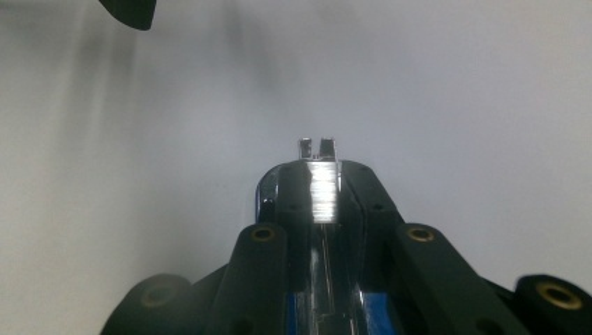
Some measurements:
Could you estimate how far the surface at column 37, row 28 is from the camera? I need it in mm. About 235 mm.
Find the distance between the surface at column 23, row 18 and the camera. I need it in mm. The depth is 242 mm.
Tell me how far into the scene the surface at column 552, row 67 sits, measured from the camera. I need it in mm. 196 mm, roughly.
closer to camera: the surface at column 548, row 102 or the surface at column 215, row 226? The surface at column 215, row 226 is the nearer one.
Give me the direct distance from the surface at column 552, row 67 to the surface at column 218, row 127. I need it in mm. Around 217 mm.
